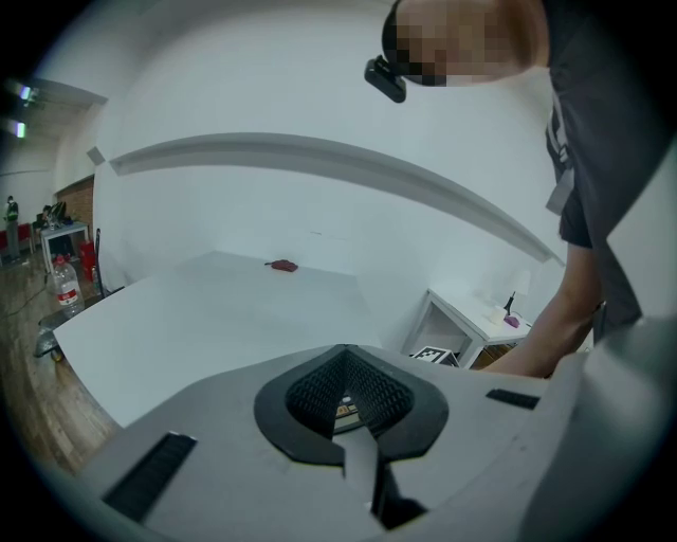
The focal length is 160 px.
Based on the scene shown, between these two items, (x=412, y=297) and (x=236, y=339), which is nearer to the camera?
(x=236, y=339)

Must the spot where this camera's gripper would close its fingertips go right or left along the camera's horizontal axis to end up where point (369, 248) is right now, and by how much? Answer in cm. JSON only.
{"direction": "right", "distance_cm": 17.5}

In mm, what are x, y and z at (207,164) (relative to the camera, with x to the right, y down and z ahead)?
(-828, -667, 727)

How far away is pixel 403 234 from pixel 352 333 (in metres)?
0.675

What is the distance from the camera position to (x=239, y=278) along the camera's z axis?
680mm

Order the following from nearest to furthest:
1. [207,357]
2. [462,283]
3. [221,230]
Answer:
[207,357] < [221,230] < [462,283]

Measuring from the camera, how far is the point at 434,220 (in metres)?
0.868

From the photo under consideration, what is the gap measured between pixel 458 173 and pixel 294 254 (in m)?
1.031

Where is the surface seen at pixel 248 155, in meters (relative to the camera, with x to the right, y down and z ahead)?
(-0.528, -0.668, 0.734)

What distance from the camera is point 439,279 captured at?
101.2 cm

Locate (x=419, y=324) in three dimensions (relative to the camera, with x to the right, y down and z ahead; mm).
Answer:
(593, 402, 1075)

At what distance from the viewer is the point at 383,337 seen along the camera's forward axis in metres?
1.201

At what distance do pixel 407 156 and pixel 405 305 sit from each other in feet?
3.055

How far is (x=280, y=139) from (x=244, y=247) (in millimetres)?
668

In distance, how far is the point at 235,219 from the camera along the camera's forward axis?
87.0cm

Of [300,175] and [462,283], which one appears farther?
[462,283]

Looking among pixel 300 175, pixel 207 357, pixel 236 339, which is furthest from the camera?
pixel 300 175

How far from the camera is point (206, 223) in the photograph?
867mm

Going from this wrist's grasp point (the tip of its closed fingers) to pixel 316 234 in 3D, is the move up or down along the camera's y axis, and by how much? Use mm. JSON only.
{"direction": "up", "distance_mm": 262}

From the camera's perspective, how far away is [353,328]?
53.8cm

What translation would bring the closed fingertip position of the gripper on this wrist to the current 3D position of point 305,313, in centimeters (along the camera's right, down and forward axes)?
(-13.3, 10.8, 45.8)

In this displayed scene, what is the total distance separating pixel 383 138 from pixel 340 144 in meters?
0.203

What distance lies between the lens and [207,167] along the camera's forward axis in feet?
2.407

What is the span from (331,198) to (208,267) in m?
0.754

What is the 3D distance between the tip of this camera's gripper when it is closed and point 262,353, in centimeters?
36.9

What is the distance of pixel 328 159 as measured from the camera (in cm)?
76.1
